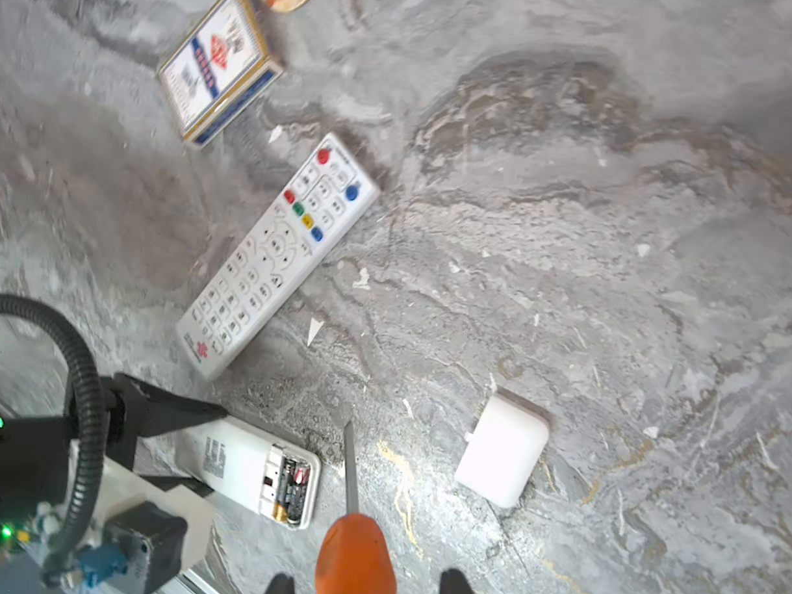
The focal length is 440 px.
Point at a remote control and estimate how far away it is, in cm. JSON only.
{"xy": [331, 192], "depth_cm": 27.1}
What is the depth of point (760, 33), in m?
0.193
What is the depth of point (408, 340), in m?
0.275
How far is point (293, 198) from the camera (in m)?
0.281
